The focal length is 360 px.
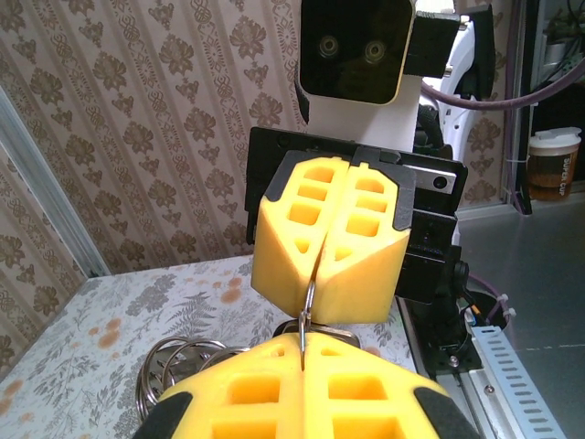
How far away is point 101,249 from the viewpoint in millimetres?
914

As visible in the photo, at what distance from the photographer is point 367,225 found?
0.381 ft

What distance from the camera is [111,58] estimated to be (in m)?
0.679

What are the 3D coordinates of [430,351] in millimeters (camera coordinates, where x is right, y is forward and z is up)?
(188, 492, -183)

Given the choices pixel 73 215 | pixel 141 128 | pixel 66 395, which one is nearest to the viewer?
pixel 66 395

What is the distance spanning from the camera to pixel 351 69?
140 millimetres

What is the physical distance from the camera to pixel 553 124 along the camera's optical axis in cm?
71.1

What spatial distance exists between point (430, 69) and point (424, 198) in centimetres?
5.7

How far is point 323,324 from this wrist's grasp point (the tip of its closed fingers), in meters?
0.011

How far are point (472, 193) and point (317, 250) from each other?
0.773 metres

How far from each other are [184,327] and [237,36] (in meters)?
0.543

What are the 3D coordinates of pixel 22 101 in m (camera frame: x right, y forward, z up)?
(-0.565, 0.728, 0.244)

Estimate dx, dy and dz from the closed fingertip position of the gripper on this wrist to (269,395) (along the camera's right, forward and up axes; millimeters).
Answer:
(-7, -21, -2)

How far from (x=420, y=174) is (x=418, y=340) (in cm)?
42.2

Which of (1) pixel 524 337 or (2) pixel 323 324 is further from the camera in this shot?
(1) pixel 524 337

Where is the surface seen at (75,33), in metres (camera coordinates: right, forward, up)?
(-0.413, 0.660, 0.350)

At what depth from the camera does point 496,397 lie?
1.400 feet

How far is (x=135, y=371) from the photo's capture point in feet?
1.907

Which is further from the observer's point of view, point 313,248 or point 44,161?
point 44,161

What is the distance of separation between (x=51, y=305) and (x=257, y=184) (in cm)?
85.2

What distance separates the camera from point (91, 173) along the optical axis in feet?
2.635

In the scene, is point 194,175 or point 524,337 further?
point 194,175

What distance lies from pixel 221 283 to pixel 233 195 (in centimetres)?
20.3

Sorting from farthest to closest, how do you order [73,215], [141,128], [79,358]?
[73,215], [141,128], [79,358]

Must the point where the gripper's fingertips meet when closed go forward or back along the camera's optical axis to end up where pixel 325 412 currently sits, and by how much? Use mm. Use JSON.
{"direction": "back", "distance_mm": 36}

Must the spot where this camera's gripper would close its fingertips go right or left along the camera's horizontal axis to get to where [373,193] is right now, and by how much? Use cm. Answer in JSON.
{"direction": "right", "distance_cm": 2.5}

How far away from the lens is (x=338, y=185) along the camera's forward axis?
127 millimetres
